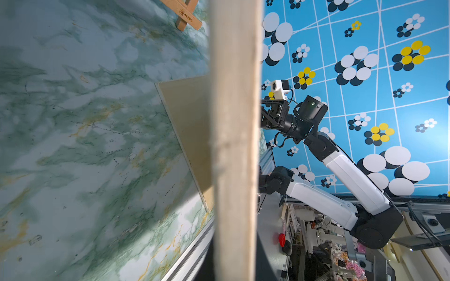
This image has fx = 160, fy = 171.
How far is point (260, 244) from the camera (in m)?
0.070
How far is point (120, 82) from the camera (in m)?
0.258
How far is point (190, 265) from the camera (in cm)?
32.5
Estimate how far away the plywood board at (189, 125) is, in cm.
36.1
